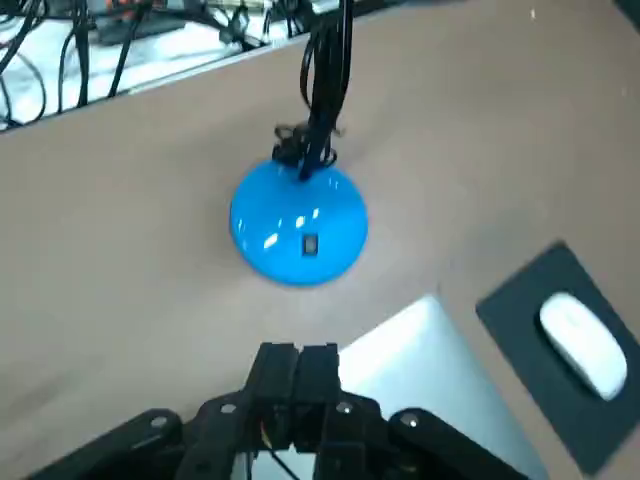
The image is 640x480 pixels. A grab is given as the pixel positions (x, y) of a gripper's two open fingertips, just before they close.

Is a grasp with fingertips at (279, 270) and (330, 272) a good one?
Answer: No

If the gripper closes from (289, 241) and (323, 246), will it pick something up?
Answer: Yes

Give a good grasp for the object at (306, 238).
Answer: [[288, 247], [324, 249]]

